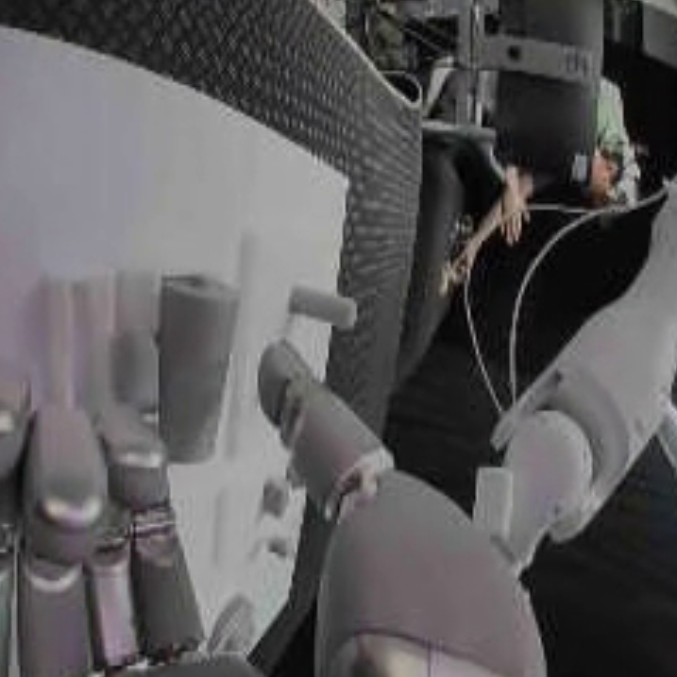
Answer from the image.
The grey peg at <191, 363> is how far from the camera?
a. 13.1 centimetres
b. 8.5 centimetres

a. 13.1 centimetres

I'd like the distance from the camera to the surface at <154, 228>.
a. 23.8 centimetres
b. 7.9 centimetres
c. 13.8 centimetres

c. 13.8 centimetres

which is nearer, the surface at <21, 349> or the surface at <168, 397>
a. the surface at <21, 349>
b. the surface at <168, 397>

a. the surface at <21, 349>

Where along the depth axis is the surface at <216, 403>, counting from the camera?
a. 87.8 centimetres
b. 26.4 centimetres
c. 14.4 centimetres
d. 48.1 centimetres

c. 14.4 centimetres

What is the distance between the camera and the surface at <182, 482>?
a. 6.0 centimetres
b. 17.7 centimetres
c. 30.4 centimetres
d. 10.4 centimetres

b. 17.7 centimetres

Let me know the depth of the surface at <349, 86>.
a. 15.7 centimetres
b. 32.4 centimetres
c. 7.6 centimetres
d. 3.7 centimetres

b. 32.4 centimetres

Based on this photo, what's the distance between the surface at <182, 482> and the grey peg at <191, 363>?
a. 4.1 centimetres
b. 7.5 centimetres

b. 7.5 centimetres

